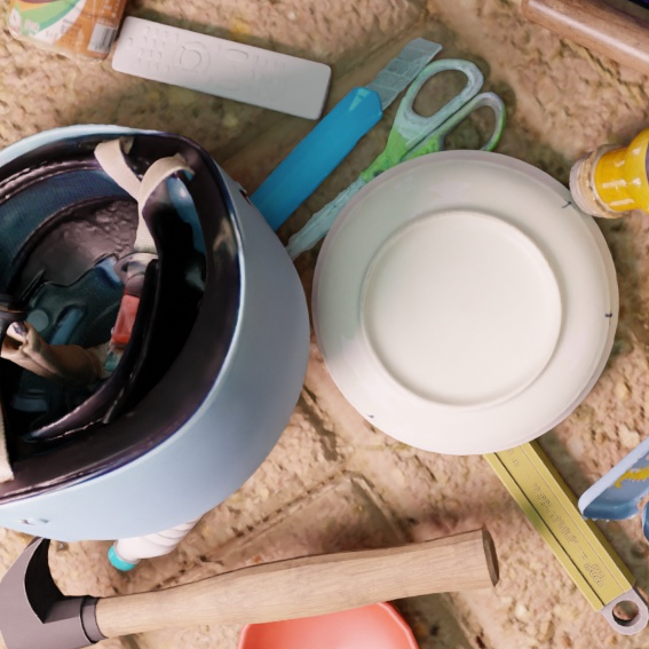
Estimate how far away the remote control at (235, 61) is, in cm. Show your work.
Edges: (116, 40), (327, 93)
Real size across the view ≈ 13.0 cm
Size in the image = √((327 − 116)² + (93 − 40)²) = 218 px
Focal length ≈ 1050 px
Distance = focal length × real size ÷ size in the image = 1050 × 13.0 ÷ 218 = 62.6 cm
